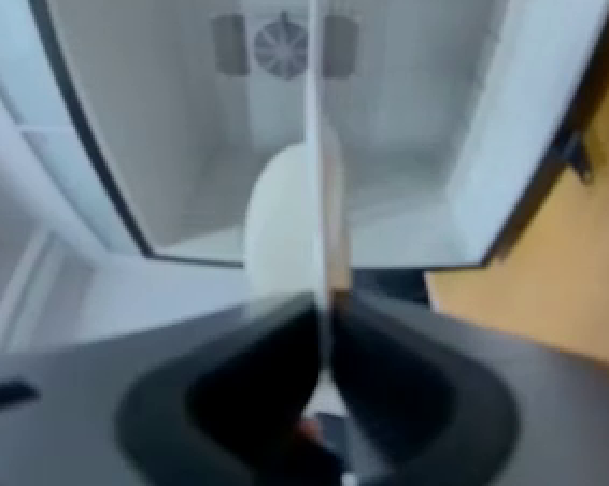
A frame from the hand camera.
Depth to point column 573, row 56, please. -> Its depth is about 17.2 centimeters.
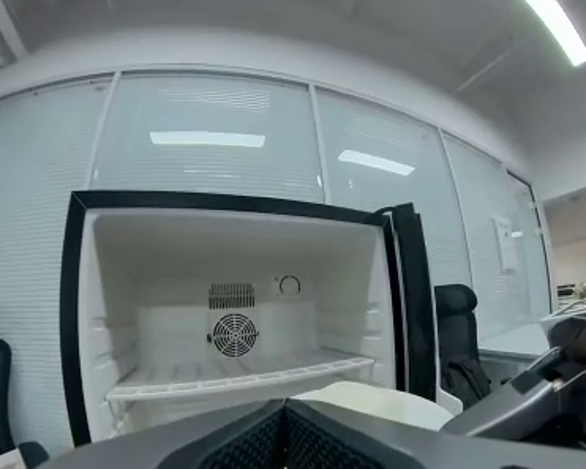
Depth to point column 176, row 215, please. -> Its depth is about 23.3 centimeters.
